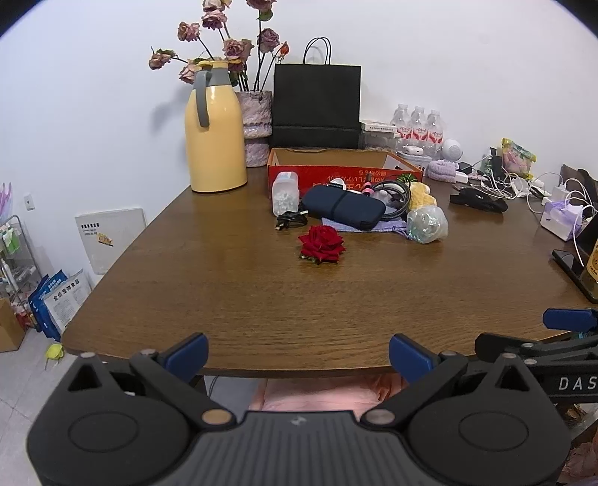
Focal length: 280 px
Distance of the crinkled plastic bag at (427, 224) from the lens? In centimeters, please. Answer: 38.0 cm
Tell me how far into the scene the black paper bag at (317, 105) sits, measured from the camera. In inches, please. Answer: 27.2 in
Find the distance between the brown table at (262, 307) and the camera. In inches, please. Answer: 11.3 in
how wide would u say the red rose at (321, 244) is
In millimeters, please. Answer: 54 mm
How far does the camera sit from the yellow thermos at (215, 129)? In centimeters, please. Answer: 51.9 cm
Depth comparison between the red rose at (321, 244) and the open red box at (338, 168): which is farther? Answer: the open red box
